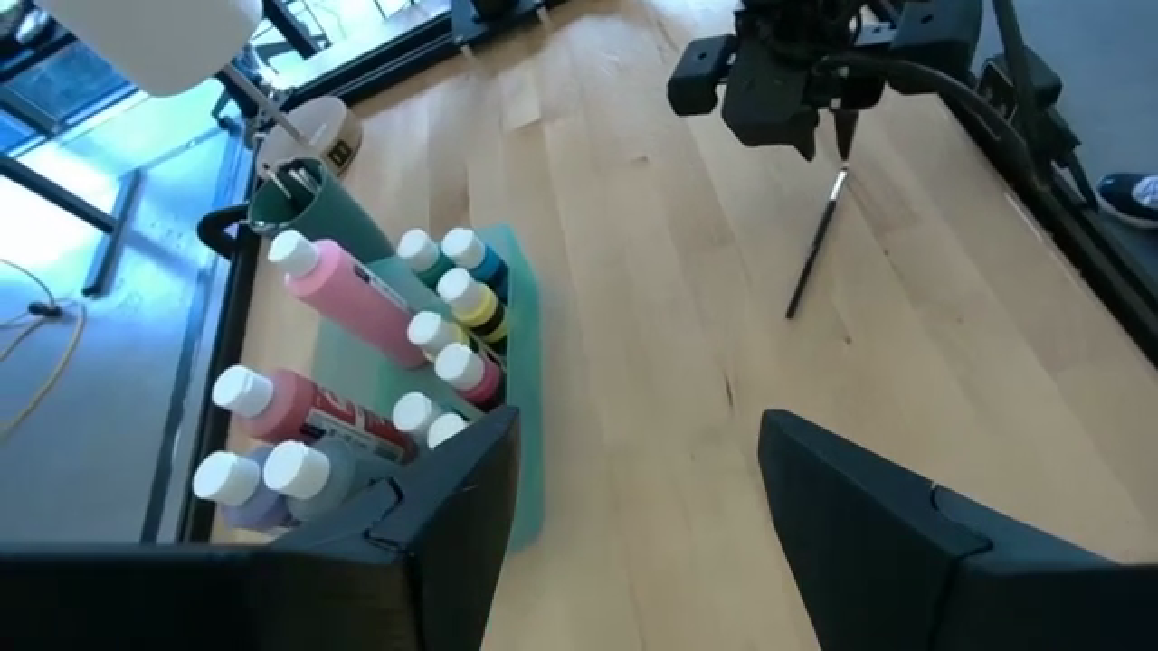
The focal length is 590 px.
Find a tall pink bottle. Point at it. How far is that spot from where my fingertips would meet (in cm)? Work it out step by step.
Where the fingertips would meet: pixel (638, 433), depth ≈ 11.0 cm
Tall pink bottle: pixel (332, 283), depth ≈ 42.5 cm
Forward = object depth − fingertip depth = 42.5 − 11.0 = 31.5 cm
Right of the fingertips ≈ -19.4 cm
Down from the fingertips ≈ -5.4 cm
Straight-line distance = √(forward² + right² + down²) = √(31.5² + (-19.4)² + (-5.4)²) = 37.4 cm
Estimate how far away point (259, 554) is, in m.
0.037
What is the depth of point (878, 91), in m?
0.356
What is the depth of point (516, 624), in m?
0.395
